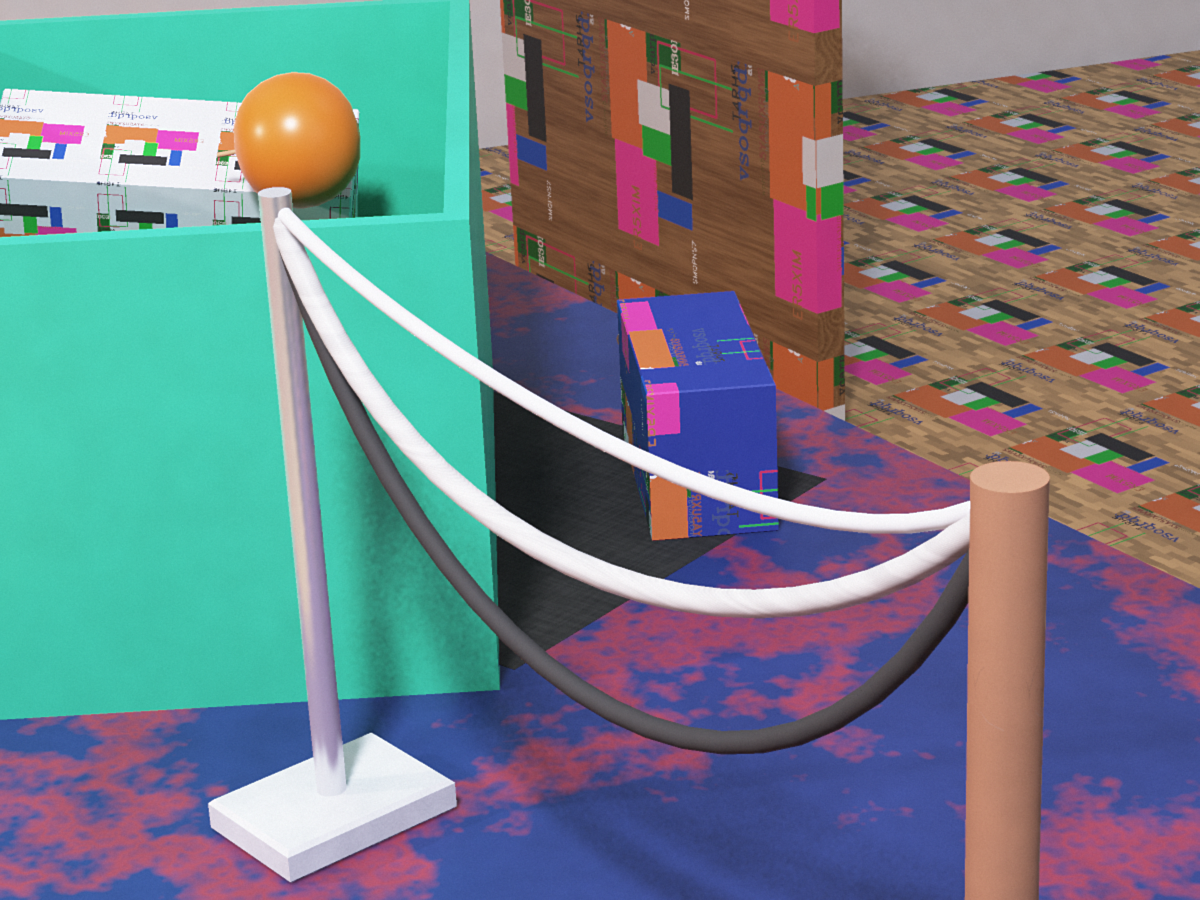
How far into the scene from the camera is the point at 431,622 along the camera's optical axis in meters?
1.16

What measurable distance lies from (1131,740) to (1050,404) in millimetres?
2362

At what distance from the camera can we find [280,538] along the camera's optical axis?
1142 millimetres

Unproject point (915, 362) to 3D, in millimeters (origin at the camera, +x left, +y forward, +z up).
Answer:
(-430, 3595, 119)

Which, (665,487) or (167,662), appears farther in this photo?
(665,487)

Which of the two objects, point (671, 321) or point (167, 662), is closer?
point (167, 662)

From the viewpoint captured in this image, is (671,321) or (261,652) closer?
(261,652)

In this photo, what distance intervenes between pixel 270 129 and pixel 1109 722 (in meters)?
0.49

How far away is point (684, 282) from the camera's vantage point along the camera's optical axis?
3.51m

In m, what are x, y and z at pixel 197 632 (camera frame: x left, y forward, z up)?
(0.177, 1.158, -0.080)

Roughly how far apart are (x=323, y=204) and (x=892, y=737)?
0.43m

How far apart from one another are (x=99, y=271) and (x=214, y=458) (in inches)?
3.74

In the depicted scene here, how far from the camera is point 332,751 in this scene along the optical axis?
3.474 ft

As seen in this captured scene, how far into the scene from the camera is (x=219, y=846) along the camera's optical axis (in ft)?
3.49

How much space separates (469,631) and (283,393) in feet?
0.67

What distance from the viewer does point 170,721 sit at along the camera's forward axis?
1162mm

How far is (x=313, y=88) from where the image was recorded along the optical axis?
1.30m

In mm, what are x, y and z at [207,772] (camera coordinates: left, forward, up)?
(167, 1119, -137)

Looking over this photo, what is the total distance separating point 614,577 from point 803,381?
2485 millimetres

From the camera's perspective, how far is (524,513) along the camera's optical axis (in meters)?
1.35

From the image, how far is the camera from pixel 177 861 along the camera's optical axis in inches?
41.50
